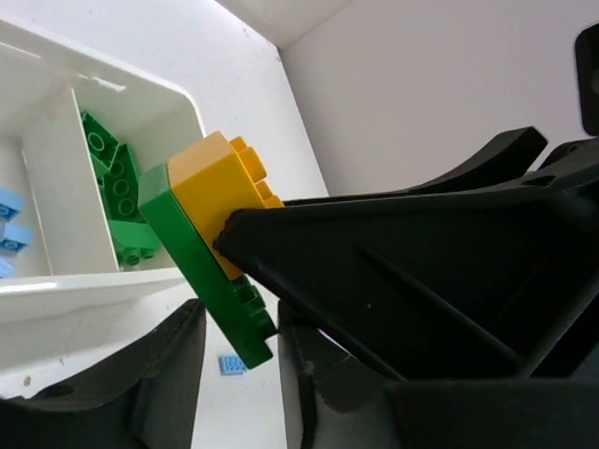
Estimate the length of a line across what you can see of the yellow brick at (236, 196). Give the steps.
Actual size ≈ 2.4 cm
Opposite edges: (193, 224), (263, 180)
Size in pixels = √((263 - 193)² + (224 - 180)²) = 83 px
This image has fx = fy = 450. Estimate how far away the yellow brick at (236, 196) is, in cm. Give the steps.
Depth = focal length · actual size / size in pixels = 450 · 2.4 / 83 = 13.0 cm
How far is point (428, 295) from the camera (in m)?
0.118
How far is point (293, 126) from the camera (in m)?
0.744
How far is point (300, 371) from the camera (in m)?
0.086
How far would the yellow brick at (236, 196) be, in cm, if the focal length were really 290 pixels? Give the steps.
Depth = focal length · actual size / size in pixels = 290 · 2.4 / 83 = 8.4 cm
